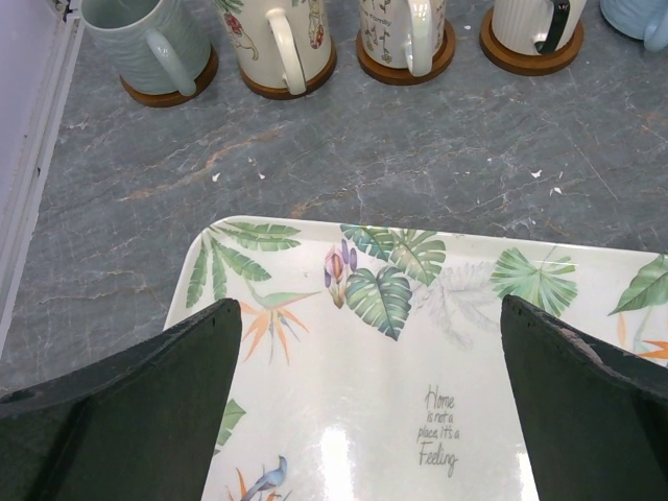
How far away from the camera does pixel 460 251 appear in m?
0.387

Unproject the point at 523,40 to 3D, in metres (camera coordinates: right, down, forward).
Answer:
(0.191, -0.213, 0.438)

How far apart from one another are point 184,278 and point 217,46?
0.294 meters

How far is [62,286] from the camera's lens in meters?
0.442

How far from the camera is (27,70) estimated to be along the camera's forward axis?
0.583 metres

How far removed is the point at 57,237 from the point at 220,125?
19.4 centimetres

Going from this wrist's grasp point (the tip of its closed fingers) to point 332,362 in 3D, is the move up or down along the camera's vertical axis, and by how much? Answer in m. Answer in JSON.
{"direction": "down", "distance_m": 0.072}

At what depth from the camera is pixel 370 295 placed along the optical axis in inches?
15.18

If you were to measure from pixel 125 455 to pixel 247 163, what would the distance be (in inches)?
15.99

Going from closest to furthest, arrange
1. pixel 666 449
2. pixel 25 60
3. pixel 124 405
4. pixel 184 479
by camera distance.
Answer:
pixel 666 449
pixel 124 405
pixel 184 479
pixel 25 60

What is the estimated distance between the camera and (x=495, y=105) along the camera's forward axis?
450 mm

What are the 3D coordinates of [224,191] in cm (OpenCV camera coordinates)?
(-10.7, -5.8, 45.7)

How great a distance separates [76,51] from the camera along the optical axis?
57.5cm

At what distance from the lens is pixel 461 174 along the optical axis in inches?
16.73

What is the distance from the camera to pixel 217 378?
5.13 inches

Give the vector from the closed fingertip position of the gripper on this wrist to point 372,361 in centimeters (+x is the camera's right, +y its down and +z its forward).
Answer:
(2.0, 7.1, 21.4)

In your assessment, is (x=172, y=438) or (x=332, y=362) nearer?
(x=172, y=438)

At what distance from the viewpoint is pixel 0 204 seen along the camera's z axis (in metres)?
0.518

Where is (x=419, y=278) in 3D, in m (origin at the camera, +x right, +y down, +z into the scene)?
(0.074, 0.024, 0.384)

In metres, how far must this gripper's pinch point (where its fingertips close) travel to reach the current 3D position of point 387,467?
0.232

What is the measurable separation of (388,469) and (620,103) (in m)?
0.411

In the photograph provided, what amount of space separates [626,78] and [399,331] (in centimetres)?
35.8

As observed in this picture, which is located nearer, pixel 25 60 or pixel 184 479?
pixel 184 479

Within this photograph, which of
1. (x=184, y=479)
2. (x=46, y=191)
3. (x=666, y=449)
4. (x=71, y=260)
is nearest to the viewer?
(x=666, y=449)

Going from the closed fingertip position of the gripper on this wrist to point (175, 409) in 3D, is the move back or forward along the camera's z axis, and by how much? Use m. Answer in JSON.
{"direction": "back", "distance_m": 0.045}

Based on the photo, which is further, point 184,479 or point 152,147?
point 152,147

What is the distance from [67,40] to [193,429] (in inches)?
25.69
